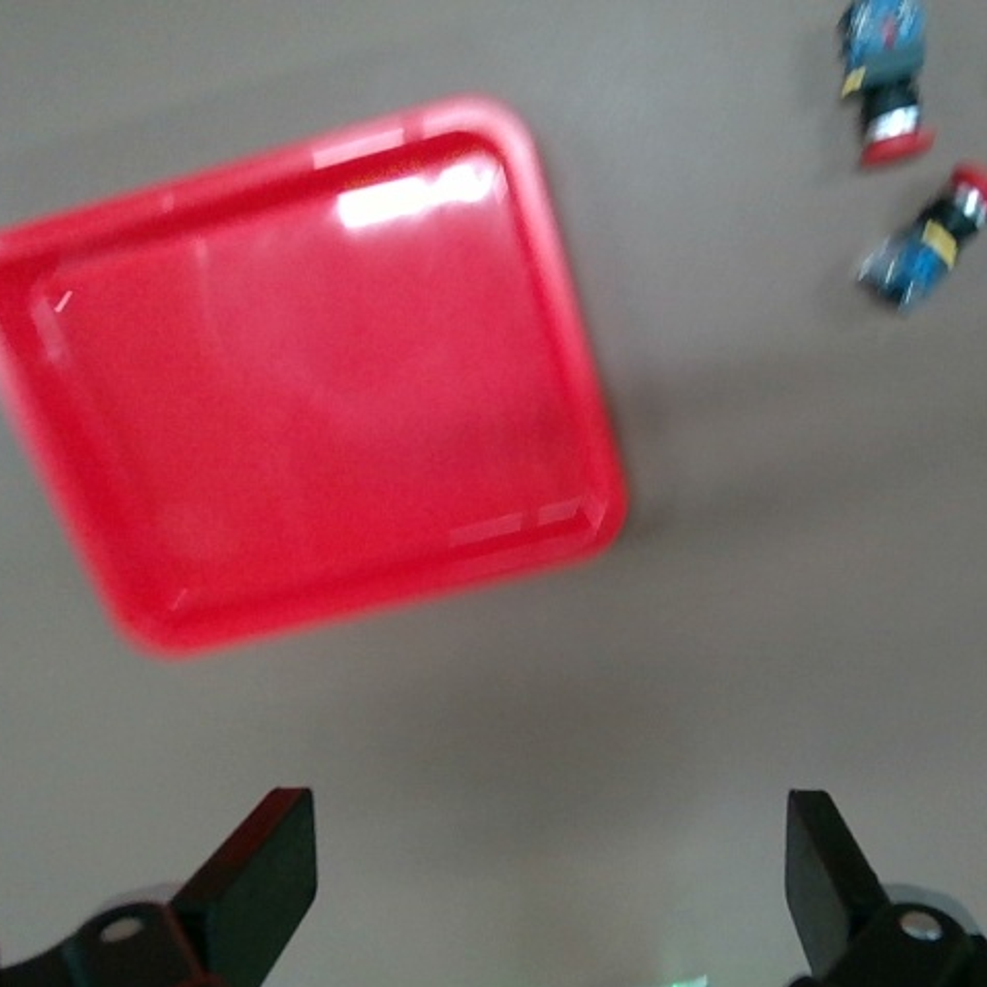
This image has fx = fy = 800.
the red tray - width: 34 centimeters
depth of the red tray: 49 centimeters
